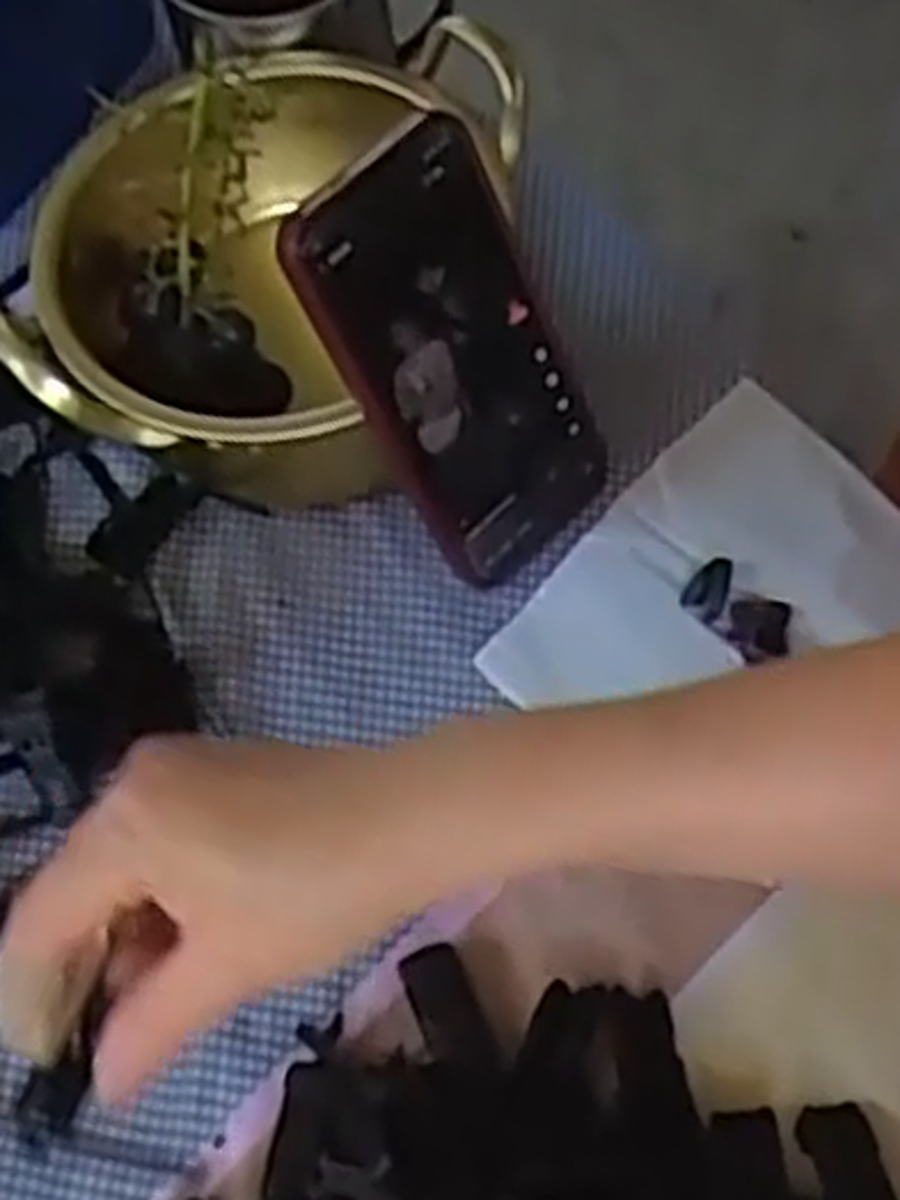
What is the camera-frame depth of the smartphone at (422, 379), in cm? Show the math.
Edge pixels: (358, 164), (547, 545)
True span parallel to the image plane ≈ 14.7 cm
Span in pixels = sqrt((547 - 358)^2 + (545 - 164)^2) = 425 px
Focal length ≈ 1550 px
Distance from the camera = focal length * true span / span in pixels = 1550 * 14.7 / 425 = 53.6 cm
